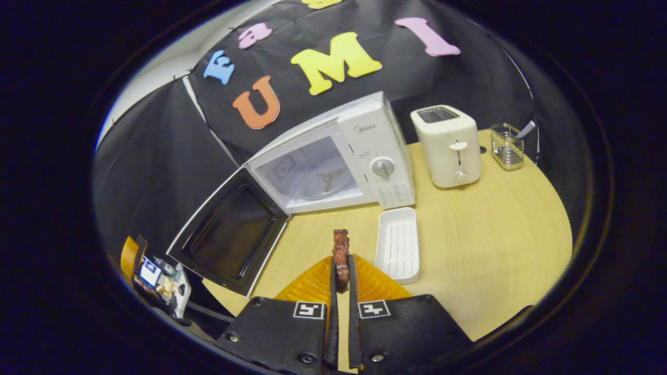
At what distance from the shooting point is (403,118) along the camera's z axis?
0.611 metres

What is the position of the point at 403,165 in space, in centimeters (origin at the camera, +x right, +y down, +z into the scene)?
(12.3, -5.4, 28.4)

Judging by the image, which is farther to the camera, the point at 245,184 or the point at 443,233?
the point at 245,184

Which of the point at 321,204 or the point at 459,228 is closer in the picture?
the point at 459,228

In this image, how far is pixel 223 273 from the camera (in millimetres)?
288

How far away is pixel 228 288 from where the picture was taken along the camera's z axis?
277 millimetres

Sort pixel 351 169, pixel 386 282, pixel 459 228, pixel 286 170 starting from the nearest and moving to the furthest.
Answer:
pixel 386 282
pixel 459 228
pixel 351 169
pixel 286 170

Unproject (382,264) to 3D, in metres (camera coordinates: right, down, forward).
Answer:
(0.080, 0.143, 0.253)

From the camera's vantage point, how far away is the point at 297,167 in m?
0.651

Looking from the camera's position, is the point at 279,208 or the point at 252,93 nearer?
the point at 279,208

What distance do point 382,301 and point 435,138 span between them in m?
0.329

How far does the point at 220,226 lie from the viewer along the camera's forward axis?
332 mm

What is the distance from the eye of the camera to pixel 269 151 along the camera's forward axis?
369mm

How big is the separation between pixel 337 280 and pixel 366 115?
0.249 meters

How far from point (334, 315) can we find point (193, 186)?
1314 mm

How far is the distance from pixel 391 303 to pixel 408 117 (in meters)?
0.738

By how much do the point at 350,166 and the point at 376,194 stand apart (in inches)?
3.39

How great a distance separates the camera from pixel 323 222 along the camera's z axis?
0.463 meters

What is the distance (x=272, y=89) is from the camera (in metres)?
0.668

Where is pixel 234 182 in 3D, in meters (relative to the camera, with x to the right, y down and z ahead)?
(-0.275, -0.027, 0.394)

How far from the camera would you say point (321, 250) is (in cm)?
37.8

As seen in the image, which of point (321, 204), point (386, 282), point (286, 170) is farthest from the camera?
point (286, 170)

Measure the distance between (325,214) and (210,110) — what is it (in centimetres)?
105.2
